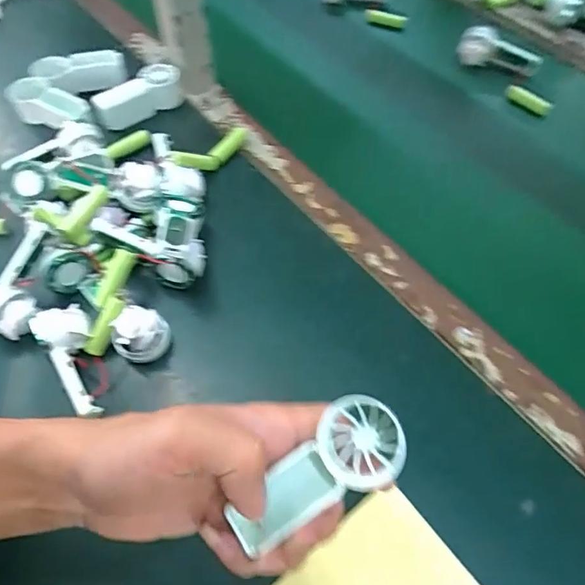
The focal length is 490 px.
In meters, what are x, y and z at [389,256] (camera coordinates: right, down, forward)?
(0.091, -0.034, 0.459)

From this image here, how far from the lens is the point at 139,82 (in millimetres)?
569

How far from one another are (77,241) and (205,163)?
15.9cm

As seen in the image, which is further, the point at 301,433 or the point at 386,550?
the point at 386,550

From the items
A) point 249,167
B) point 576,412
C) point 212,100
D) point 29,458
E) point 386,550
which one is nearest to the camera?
point 29,458

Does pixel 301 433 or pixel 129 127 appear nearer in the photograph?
pixel 301 433

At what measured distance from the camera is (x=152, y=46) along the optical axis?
673 millimetres

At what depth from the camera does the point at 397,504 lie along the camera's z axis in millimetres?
317

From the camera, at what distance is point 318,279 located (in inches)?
17.05

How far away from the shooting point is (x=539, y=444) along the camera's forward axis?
0.369 meters

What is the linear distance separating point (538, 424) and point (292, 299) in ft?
0.715

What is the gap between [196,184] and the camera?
1.574ft

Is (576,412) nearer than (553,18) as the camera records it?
Yes

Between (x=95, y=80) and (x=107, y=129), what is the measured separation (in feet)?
0.256

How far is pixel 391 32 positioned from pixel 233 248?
44.0 centimetres

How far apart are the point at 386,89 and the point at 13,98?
47.1cm

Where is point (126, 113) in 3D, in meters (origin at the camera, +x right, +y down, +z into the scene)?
(-0.191, -0.208, 0.567)

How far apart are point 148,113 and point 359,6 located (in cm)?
37.7

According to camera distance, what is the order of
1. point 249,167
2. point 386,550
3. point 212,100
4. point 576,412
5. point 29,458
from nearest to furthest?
point 29,458 → point 386,550 → point 576,412 → point 249,167 → point 212,100

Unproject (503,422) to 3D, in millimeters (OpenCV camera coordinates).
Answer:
(162, 99, 376)

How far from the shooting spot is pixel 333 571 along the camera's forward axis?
0.312 m

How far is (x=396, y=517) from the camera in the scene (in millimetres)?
315

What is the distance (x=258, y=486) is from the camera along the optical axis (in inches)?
8.43
